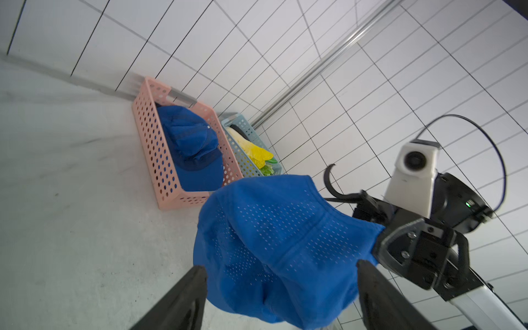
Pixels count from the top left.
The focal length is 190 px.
Q1. The pink basket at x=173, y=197 closer than 20 inches to the fingertips? (Y/N)
A1. Y

Q2. What's the left-right separation from the fingertips to the blue baseball cap at x=191, y=138 (inches)?
A2. left: 8.1 inches

Q3. Ignoring left-right and up-down, how far ahead of the fingers along the tool axis is the blue baseball cap at x=191, y=138 (inches)?
A3. ~15.0 inches

